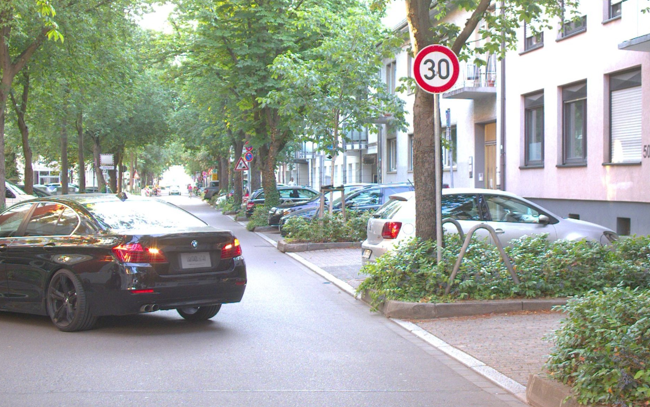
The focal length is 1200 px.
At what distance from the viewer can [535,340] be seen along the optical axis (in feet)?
39.4

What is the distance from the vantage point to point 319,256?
85.3 feet

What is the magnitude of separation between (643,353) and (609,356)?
1.26ft

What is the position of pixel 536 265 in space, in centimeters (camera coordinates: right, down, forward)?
(259, 75, 1473)

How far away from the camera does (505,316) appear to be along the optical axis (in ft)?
45.5

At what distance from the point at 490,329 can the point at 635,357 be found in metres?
5.77

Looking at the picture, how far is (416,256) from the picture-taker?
1508 centimetres

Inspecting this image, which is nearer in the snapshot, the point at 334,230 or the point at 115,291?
the point at 115,291

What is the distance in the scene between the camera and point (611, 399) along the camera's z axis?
291 inches

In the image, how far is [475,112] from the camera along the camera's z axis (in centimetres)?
3873

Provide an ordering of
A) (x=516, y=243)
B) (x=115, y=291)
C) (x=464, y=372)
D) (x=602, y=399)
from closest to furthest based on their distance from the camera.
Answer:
(x=602, y=399)
(x=464, y=372)
(x=115, y=291)
(x=516, y=243)

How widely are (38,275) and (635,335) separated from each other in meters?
10.3

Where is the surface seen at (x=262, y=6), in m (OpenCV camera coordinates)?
(-2.06, -6.45, 39.72)

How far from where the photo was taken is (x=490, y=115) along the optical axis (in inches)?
1451

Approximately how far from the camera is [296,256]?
2655 centimetres

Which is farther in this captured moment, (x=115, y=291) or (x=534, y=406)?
(x=115, y=291)

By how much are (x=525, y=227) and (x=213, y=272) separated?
652cm

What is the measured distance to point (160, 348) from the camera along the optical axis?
11.2m

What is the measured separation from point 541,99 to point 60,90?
20.6m

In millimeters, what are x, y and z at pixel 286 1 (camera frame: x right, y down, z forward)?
(-1231, -6456, 38837)

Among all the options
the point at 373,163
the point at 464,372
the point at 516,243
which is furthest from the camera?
the point at 373,163

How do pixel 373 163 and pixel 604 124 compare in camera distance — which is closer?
pixel 604 124

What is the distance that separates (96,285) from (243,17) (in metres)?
31.5
